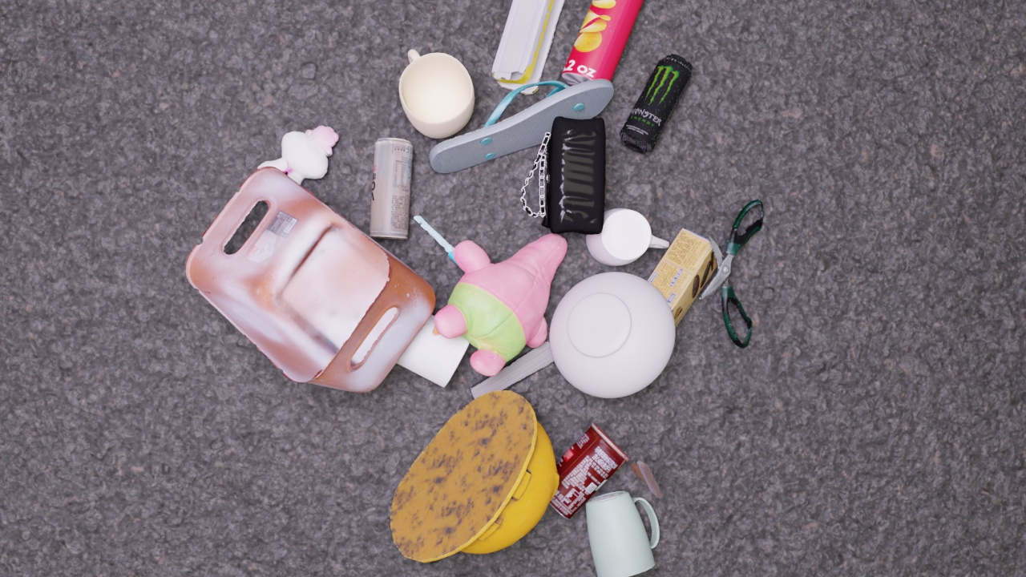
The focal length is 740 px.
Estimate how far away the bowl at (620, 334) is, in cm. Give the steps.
Edge pixels: (548, 334), (675, 334)
Actual size across the line of sight ≈ 17.1 cm
Size in the image = 675 − 548 = 127 px
Depth = focal length × actual size / size in the image = 740 × 17.1 / 127 = 99.6 cm
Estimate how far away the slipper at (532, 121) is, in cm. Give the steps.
Edge pixels: (432, 169), (613, 89)
Actual size across the line of sight ≈ 27.5 cm
Size in the image = √((613 − 432)² + (169 − 89)²) = 198 px
Depth = focal length × actual size / size in the image = 740 × 27.5 / 198 = 102.8 cm
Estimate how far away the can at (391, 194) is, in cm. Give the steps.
Edge pixels: (394, 138), (388, 238)
Actual size across the line of sight ≈ 14.0 cm
Size in the image = √((394 − 388)² + (238 − 138)²) = 100 px
Depth = focal length × actual size / size in the image = 740 × 14.0 / 100 = 103.6 cm
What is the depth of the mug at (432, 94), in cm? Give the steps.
Edge pixels: (436, 52), (436, 139)
Actual size across the line of sight ≈ 11.7 cm
Size in the image = 139 − 52 = 87 px
Depth = focal length × actual size / size in the image = 740 × 11.7 / 87 = 99.5 cm
